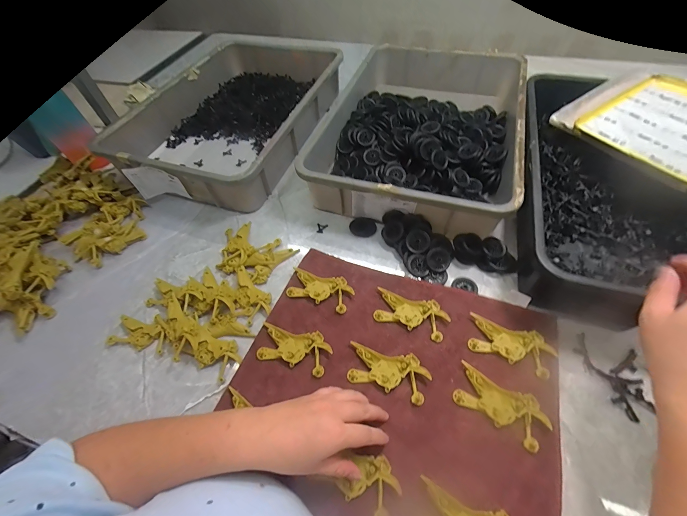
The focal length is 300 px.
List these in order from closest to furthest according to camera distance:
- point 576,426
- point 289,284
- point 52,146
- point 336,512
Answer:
point 336,512 < point 576,426 < point 289,284 < point 52,146

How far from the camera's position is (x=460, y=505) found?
1.005ft

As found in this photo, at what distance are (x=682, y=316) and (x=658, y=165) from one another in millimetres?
341

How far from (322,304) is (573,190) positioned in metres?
0.490

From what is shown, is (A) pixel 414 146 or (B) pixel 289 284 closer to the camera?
(B) pixel 289 284

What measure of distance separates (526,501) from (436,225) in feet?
1.188

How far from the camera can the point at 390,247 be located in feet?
1.696

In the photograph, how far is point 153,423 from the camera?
31.1cm

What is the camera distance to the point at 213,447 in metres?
0.272

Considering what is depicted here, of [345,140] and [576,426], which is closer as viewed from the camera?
[576,426]

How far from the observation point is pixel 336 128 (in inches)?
24.25

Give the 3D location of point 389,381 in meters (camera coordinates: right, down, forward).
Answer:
(0.058, 0.157, 0.378)

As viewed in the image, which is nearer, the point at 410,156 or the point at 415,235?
the point at 415,235

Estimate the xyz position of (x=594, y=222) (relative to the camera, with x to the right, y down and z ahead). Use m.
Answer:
(0.417, -0.059, 0.494)

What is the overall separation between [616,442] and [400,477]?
0.249 m

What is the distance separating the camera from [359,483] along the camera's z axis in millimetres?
321

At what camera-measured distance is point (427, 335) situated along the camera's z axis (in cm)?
41.4

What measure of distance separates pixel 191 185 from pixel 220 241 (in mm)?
137

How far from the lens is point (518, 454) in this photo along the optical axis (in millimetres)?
330

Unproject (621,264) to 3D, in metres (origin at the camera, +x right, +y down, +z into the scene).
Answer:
(0.436, 0.010, 0.465)

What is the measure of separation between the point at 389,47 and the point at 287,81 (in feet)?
0.961

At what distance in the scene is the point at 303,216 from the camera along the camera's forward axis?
1.890 feet

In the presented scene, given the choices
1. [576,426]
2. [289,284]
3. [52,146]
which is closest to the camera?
[576,426]
